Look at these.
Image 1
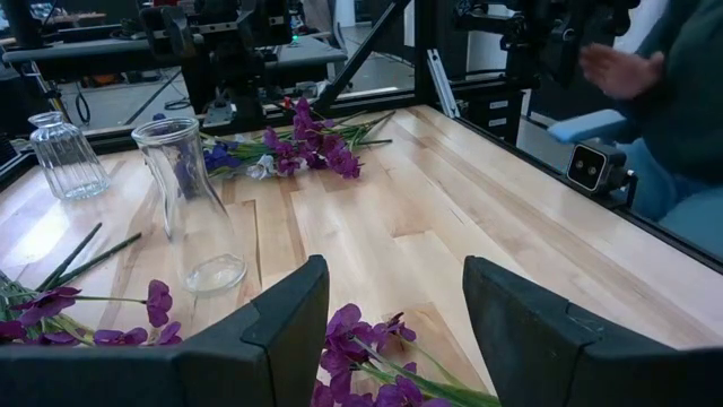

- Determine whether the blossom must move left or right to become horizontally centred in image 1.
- Right
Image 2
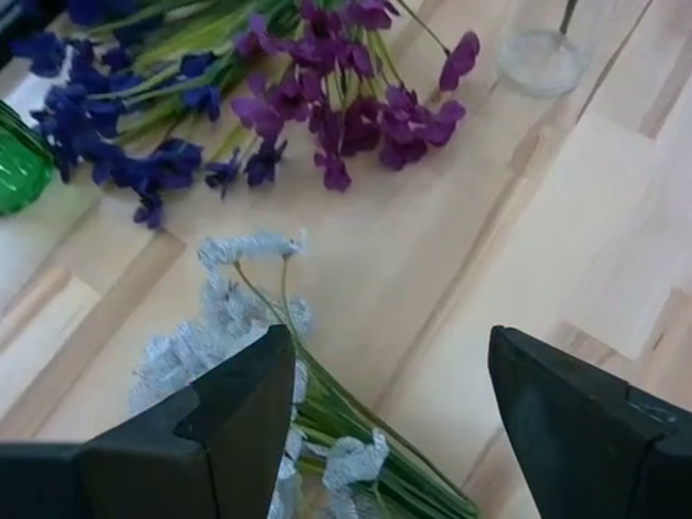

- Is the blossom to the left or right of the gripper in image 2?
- Right
